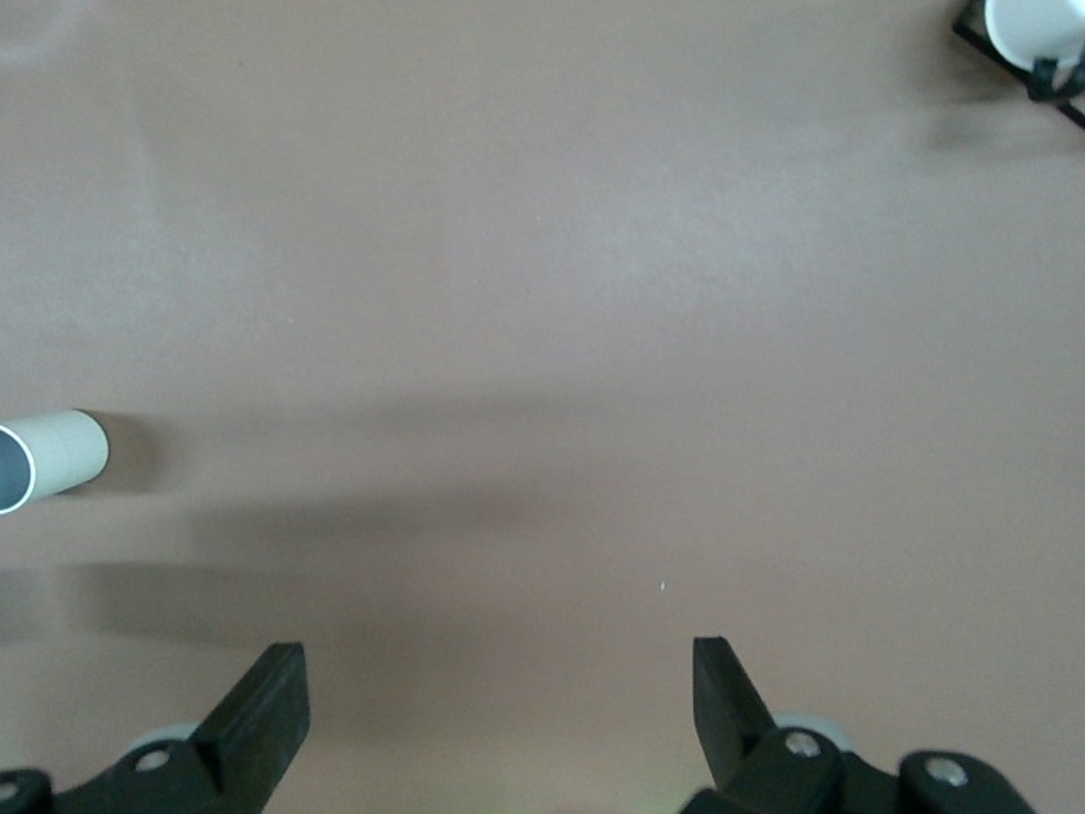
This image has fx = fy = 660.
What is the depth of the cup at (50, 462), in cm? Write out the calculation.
Real size ≈ 7.2 cm
Endpoints: (41, 416), (57, 493)
Apparent size = √((57 − 41)² + (493 − 416)²) = 79 px
Depth = focal length × real size ÷ apparent size = 660 × 7.2 ÷ 79 = 60.2 cm
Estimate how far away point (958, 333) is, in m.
0.583
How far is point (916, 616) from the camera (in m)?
0.635
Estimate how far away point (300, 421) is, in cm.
64.5
